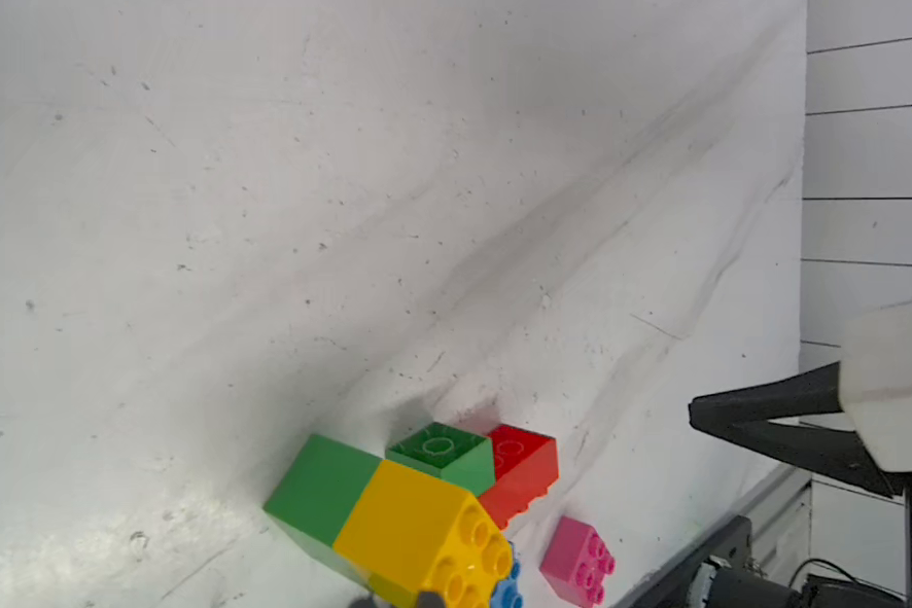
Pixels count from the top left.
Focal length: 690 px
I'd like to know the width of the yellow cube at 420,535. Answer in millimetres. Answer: Approximately 47 mm
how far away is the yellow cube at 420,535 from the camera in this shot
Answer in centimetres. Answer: Approximately 20.5 cm
